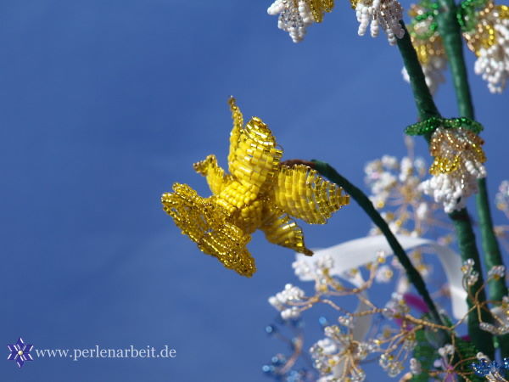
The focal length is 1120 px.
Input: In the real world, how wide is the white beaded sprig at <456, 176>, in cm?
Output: ~1.6 centimeters
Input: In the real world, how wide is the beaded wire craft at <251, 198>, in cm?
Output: ~4.8 centimeters
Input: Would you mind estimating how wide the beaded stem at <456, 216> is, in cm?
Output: ~0.5 centimeters
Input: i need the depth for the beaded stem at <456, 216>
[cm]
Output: ~35.9 centimeters
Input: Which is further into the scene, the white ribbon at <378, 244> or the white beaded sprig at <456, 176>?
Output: the white ribbon
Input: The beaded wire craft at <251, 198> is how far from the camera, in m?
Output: ~0.317 meters
